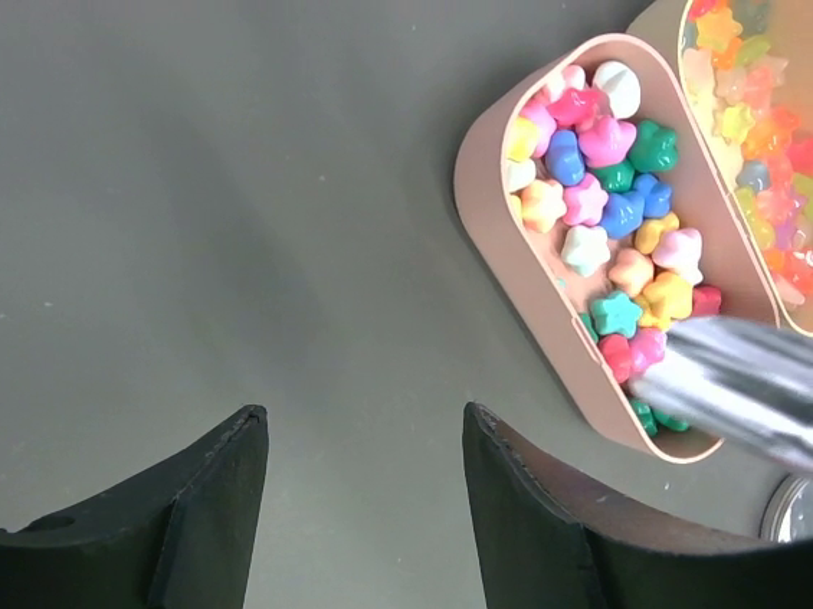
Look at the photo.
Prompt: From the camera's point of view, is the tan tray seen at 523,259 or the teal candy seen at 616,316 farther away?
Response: Probably the teal candy.

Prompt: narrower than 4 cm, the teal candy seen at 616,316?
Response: Yes

